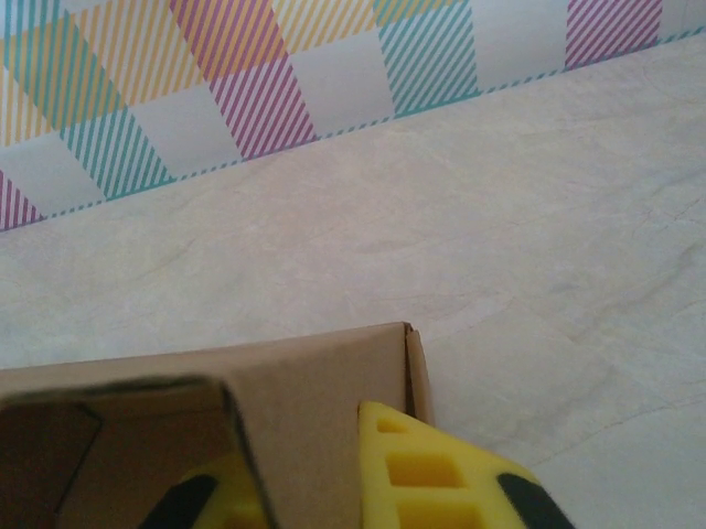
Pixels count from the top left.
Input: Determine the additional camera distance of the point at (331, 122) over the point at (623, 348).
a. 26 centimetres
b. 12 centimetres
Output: a.
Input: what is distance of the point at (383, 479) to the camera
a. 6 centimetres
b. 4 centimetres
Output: a.
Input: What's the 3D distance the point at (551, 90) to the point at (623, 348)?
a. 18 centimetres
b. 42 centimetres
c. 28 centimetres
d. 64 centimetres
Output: c.
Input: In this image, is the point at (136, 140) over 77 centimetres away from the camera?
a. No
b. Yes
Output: a.
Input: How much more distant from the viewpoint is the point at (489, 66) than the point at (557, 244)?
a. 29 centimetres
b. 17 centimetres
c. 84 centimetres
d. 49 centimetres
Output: b.
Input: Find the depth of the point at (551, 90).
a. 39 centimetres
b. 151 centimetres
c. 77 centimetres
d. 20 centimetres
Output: a.
